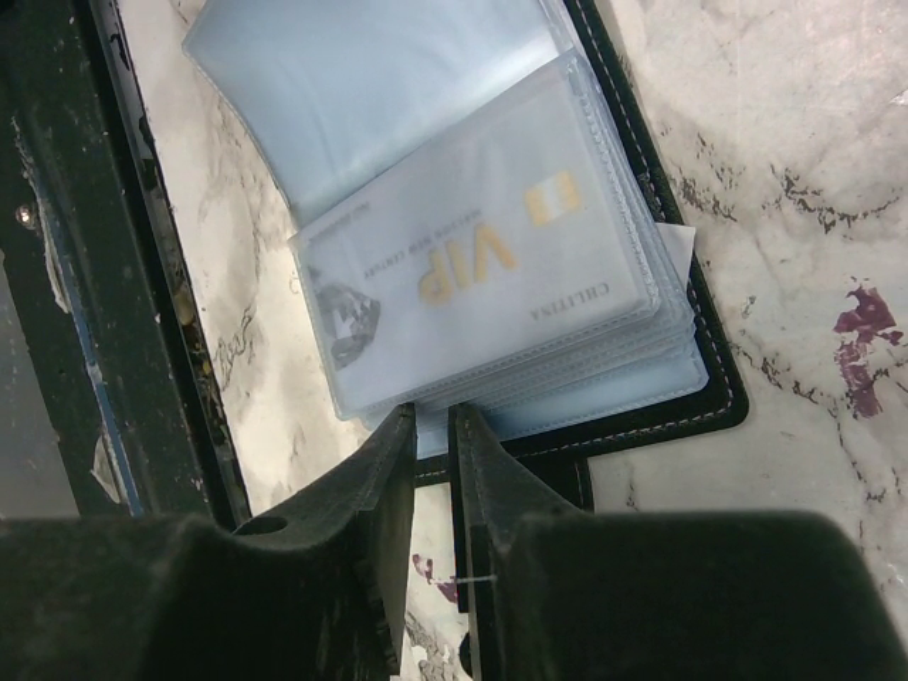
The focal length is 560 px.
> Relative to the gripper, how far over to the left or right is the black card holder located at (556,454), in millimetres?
30 millimeters to the right or so.
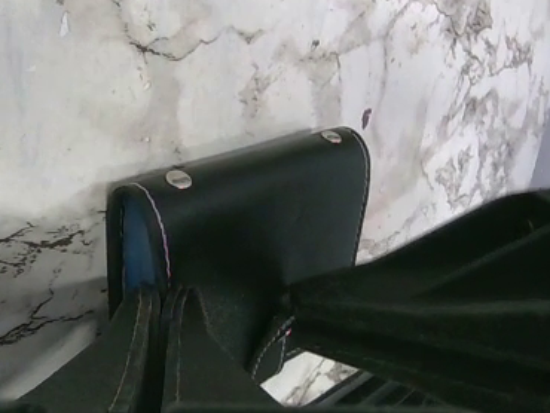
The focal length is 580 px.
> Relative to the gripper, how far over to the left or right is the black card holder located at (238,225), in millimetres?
20 millimeters to the right or so.
